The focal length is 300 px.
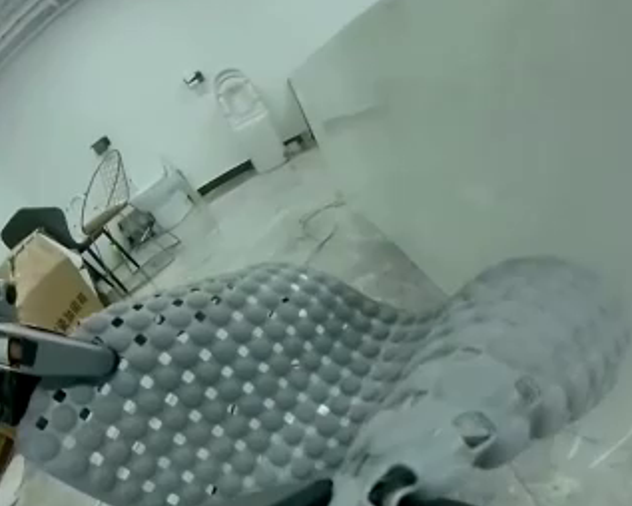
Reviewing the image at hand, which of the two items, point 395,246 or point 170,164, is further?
point 170,164

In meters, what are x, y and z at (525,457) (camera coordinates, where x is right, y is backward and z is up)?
(0.307, -0.305, -0.282)

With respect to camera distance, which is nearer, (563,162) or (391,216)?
(563,162)

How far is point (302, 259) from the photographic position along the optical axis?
3.564 feet

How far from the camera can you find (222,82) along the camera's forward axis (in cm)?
275.5

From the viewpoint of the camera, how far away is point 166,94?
2879 millimetres

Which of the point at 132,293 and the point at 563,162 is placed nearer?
the point at 563,162

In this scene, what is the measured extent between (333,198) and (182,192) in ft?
7.096

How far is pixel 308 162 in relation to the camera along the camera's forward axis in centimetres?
240.4

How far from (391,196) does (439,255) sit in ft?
0.694

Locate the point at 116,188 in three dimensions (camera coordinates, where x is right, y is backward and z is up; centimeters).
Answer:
(-211.8, -308.2, 78.1)

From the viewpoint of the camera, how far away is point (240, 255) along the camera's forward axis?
1.379 meters

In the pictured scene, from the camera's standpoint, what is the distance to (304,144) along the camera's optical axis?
3.205 m

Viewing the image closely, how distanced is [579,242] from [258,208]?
1.800 metres

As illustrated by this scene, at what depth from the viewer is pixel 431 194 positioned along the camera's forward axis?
0.520m

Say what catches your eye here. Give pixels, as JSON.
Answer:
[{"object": "mat", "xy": [246, 371]}]

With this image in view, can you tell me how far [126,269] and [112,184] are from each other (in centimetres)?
122.9

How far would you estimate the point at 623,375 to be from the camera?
20.5 cm
